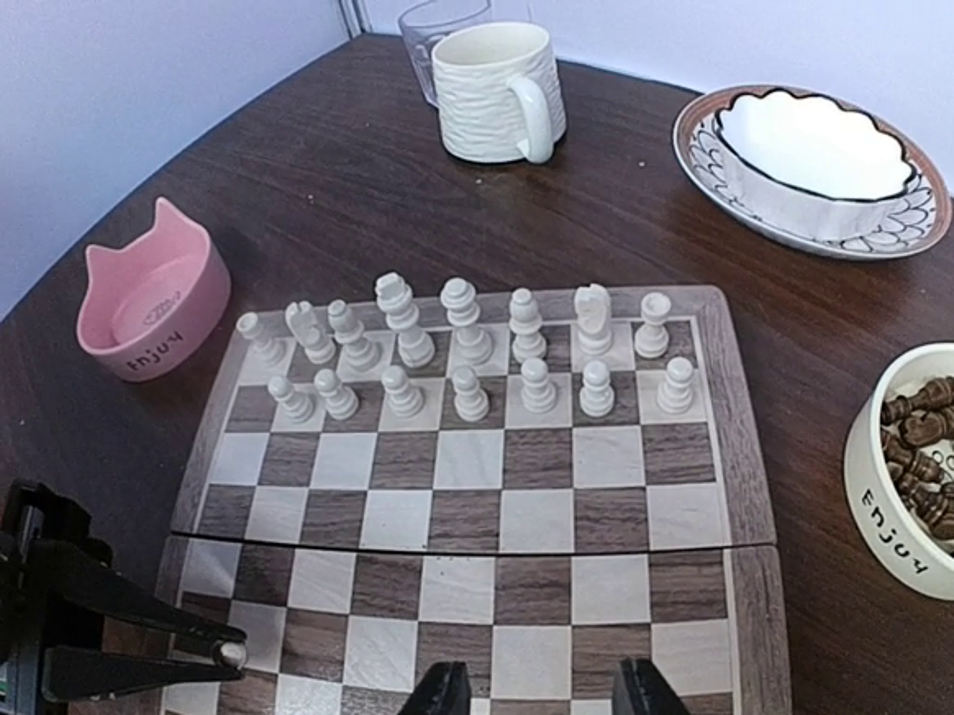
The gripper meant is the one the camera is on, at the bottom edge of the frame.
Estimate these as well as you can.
Only counting the approach direction, the pale pawn at pixel (649, 340) is forward of the fingertip plane by 7 inches.
To touch the pink bowl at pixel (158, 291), the robot must shift its gripper 12 inches left, 0 inches up and 12 inches forward.
Along where the gripper points, the separation between its tips and the board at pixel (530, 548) is 4 inches.
The side-to-side move that centers the gripper on the pale pawn at pixel (649, 340) is 2 inches right.
